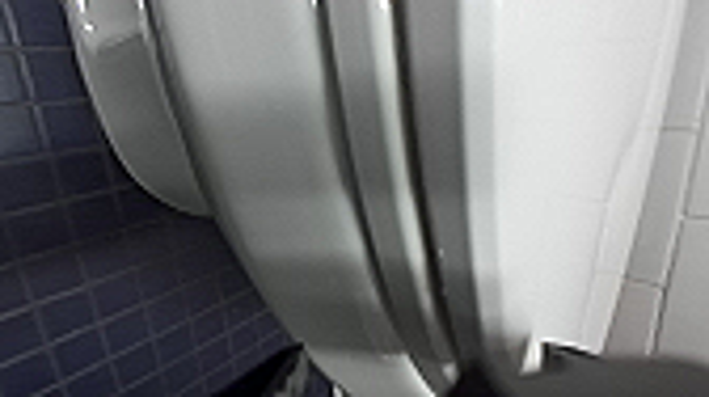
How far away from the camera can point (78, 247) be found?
431 millimetres

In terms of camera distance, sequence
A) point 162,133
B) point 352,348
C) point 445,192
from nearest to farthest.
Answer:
point 445,192
point 352,348
point 162,133

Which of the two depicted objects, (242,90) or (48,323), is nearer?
(242,90)

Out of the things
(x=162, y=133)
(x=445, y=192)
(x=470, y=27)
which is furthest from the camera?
(x=162, y=133)

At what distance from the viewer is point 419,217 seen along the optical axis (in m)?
0.108

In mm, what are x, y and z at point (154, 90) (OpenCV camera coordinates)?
(-183, -111, 353)

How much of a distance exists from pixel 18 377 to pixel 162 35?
0.474 meters

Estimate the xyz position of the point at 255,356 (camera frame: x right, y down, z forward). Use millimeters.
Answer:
(-157, 246, 629)

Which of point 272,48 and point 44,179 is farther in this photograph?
point 44,179

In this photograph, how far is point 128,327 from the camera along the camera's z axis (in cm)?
47.7

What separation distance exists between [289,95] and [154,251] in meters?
0.463

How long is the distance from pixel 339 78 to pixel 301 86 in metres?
0.012

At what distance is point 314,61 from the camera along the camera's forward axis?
3.77 inches

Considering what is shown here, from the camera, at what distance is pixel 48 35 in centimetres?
39.8

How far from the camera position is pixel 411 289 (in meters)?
0.120

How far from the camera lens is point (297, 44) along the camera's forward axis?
0.095 meters

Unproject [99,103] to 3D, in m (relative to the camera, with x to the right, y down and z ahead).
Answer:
(-0.271, -0.115, 0.408)

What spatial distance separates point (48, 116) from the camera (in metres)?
0.403

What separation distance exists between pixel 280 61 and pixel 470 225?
0.066m

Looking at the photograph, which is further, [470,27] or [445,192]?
[445,192]

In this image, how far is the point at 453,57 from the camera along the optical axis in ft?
0.270

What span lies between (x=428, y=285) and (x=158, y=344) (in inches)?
19.88

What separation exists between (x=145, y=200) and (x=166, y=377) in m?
0.248
